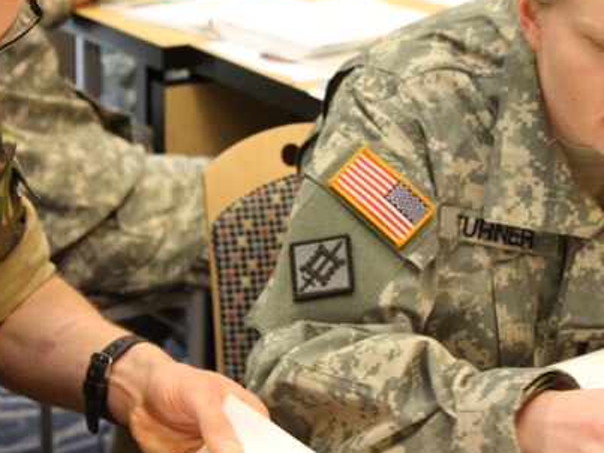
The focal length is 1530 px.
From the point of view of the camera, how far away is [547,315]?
1.61 m

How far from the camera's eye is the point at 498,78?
62.4 inches

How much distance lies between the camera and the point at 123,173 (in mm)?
2642

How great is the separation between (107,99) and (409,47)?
205 centimetres

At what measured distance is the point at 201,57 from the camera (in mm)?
2955

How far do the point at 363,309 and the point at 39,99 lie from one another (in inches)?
52.7

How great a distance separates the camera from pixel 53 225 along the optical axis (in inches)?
101

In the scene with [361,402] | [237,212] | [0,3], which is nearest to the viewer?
[0,3]

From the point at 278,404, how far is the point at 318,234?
168mm

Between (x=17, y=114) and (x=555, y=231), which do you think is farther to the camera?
(x=17, y=114)

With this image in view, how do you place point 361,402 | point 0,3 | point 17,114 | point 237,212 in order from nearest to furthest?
point 0,3, point 361,402, point 237,212, point 17,114

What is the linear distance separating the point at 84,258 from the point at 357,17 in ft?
2.68

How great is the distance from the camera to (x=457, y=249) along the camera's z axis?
1556mm

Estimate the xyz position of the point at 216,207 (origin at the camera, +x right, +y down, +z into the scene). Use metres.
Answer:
(-0.11, -0.02, 1.95)

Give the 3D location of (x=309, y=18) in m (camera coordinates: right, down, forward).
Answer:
(0.01, -0.41, 3.03)

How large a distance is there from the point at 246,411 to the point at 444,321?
349 mm

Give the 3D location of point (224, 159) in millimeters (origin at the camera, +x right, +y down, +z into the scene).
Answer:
(-102, -87, 1982)

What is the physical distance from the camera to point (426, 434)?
1351mm

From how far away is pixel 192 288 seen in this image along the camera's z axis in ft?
8.81

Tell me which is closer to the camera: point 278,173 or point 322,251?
point 322,251

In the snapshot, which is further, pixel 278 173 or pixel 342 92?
pixel 278 173

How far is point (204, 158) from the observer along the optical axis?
9.83ft

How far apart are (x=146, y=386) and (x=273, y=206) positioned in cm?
51
